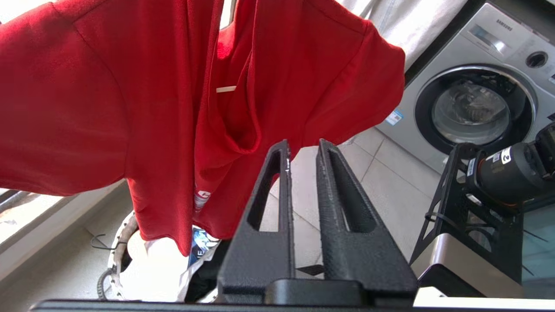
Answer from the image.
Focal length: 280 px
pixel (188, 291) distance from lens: 32 in.
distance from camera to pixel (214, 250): 33 in.
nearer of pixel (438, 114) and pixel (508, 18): Pixel (508, 18).
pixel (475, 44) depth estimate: 44 in.
